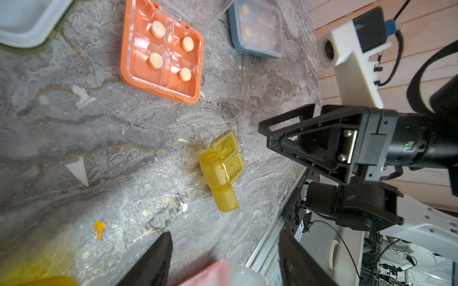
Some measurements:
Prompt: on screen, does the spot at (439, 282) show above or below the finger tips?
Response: Below.

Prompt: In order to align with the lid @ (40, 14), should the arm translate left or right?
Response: Left.

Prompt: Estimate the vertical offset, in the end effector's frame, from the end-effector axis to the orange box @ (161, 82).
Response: 7.2cm up.

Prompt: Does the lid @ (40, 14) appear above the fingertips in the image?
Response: Yes.

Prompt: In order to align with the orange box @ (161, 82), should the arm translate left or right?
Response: Left.

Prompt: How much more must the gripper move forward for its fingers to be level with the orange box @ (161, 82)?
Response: Around 8.0cm.

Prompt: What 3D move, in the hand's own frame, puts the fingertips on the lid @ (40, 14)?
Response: 9.9cm left; 10.9cm up; 4.5cm forward.

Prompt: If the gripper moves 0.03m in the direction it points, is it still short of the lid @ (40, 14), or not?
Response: Yes.

